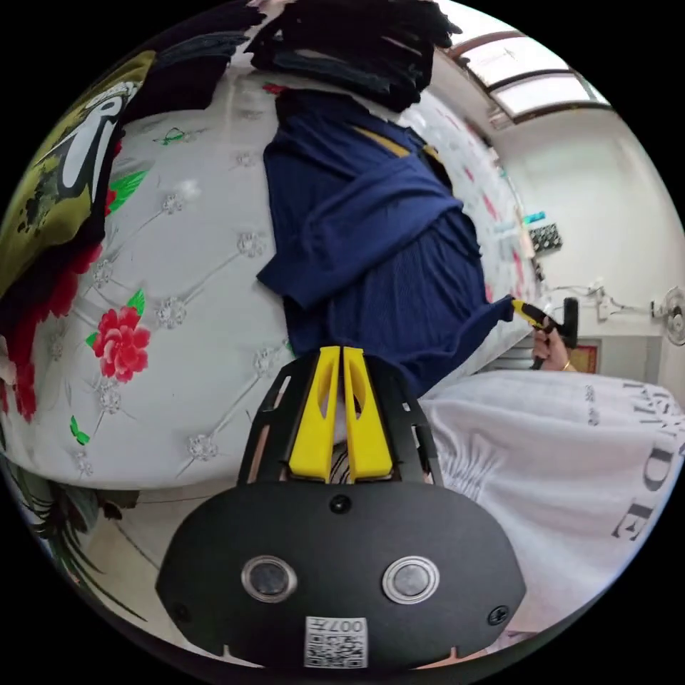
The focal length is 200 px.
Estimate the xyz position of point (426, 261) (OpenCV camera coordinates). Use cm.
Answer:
(17.5, -18.0, 38.5)

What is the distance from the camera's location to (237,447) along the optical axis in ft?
0.693

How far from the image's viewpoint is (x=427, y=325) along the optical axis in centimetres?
37.7

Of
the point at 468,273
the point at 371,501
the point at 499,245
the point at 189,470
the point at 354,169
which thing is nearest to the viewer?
the point at 371,501

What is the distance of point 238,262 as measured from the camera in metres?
0.224

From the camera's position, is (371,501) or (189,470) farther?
(189,470)

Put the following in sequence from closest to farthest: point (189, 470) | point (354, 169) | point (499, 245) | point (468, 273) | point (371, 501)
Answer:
point (371, 501) < point (189, 470) < point (354, 169) < point (468, 273) < point (499, 245)

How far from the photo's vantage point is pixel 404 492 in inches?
1.89

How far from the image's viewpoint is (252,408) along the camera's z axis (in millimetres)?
224

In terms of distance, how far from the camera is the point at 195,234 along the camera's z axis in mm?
192

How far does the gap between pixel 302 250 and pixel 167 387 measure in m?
0.249

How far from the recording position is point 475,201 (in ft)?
1.977

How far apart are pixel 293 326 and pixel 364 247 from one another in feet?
0.585

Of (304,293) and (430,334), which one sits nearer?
(304,293)

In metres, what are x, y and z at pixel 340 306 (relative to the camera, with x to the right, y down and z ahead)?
(-0.005, -0.057, 0.284)

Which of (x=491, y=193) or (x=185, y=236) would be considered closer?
(x=185, y=236)

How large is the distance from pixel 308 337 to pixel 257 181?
0.835ft

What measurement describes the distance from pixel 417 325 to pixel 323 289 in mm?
193

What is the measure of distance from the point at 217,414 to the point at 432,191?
0.669 meters

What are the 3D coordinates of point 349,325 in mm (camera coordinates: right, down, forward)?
(7, -30, 289)

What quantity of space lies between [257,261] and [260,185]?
13.1cm

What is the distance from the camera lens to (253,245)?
0.761ft

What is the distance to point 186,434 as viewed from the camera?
0.594ft
